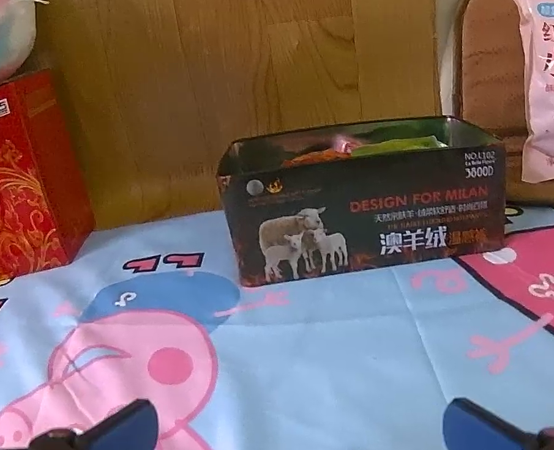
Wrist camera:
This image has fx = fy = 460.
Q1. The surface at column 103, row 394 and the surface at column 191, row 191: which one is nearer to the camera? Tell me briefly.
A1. Going with the surface at column 103, row 394.

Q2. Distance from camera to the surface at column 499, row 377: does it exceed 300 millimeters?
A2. no

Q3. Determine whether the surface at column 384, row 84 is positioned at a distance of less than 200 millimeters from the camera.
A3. no

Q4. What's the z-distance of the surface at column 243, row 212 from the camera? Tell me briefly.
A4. 309 millimeters or so.

